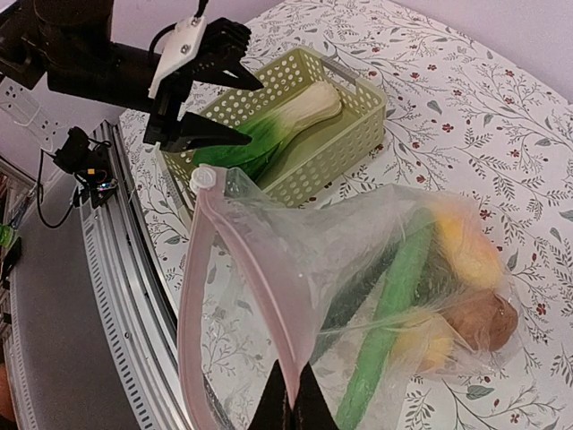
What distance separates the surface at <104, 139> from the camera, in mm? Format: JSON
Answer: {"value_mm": 685}
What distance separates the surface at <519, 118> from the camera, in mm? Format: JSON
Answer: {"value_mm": 357}
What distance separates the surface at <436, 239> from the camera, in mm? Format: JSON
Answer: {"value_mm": 286}
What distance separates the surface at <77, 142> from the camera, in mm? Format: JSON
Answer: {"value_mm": 510}
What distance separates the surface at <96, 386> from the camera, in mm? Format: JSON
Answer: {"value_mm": 384}
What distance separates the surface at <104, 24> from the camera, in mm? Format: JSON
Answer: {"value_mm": 155}
